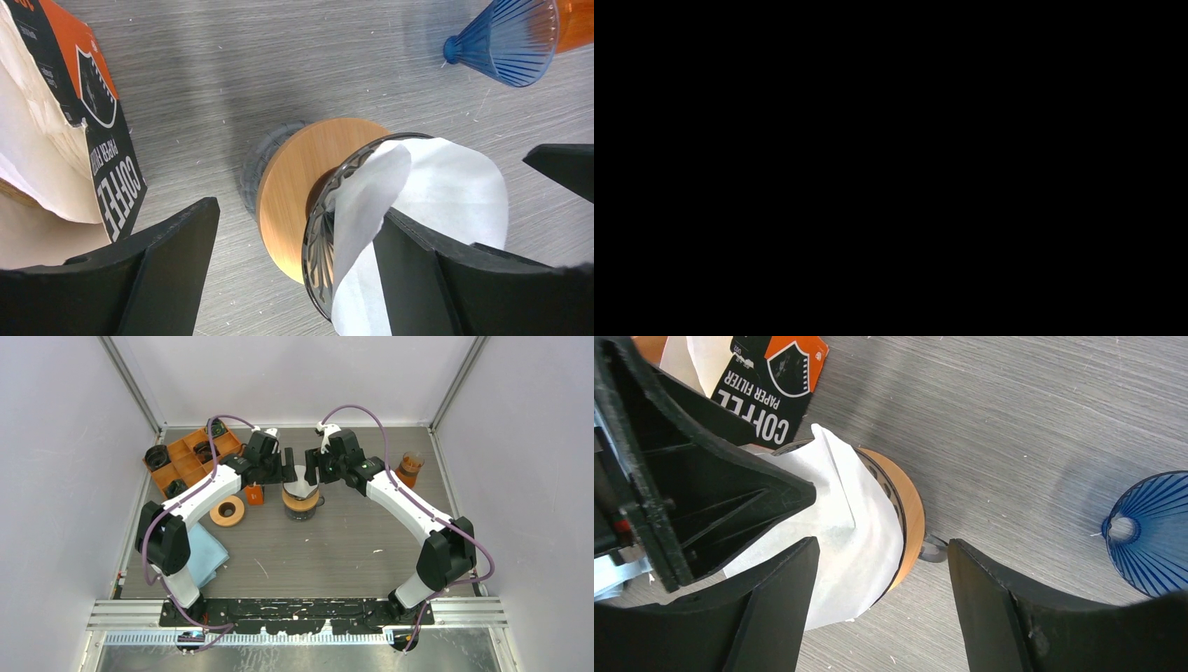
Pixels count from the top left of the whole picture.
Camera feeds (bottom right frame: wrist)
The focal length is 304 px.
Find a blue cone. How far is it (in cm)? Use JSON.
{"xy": [1151, 532], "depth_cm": 25.7}
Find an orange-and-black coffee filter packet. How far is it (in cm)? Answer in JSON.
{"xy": [769, 378], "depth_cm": 28.0}
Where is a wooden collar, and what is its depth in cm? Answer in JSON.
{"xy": [912, 511], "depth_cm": 22.1}
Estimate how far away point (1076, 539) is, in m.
0.298
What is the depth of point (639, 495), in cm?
9.8
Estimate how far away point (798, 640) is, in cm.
11.8
